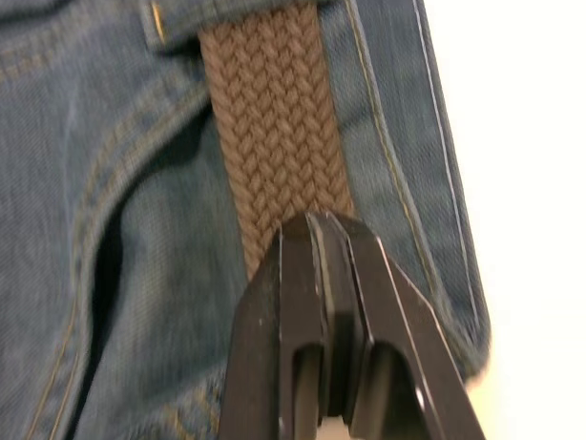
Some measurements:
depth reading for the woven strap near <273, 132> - 9.4 cm
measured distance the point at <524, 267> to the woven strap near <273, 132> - 7.6 cm
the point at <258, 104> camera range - 9.3 cm
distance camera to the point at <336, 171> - 9.7 cm
